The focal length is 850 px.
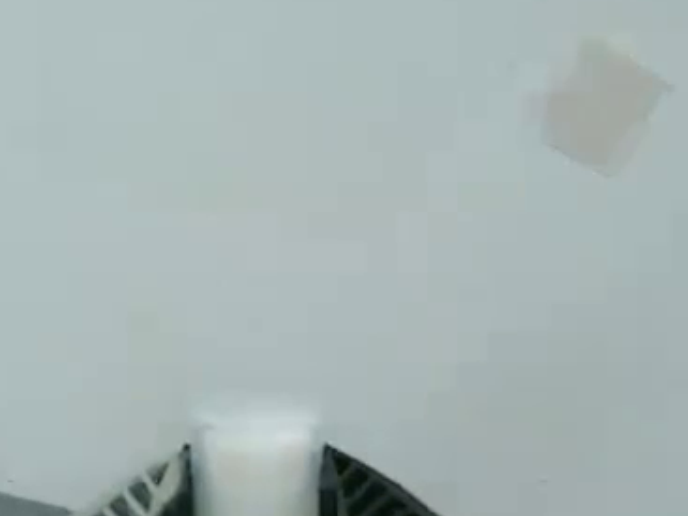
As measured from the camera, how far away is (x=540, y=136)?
0.51 meters

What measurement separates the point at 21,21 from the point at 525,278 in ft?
1.08

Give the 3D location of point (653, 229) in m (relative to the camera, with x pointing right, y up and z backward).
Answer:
(0.189, 0.016, -0.539)

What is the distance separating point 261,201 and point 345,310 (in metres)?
0.09

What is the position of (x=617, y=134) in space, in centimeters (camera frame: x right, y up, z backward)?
(15.7, 7.1, -51.1)

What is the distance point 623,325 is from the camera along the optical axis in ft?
1.85

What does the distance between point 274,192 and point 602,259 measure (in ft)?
0.69

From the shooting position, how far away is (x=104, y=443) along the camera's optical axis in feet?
1.80

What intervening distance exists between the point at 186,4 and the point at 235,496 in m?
0.39

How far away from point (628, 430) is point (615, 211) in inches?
6.46

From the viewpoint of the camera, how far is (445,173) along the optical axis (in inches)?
20.21

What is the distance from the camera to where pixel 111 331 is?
1.720ft

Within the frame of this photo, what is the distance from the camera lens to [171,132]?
49.0 centimetres

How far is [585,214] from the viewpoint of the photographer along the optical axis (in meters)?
0.53

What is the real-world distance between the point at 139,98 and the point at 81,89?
32mm

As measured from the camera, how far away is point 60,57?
469 millimetres

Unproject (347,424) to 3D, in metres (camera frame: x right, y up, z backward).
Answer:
(0.003, -0.114, -0.575)

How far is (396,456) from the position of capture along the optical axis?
58.7 centimetres
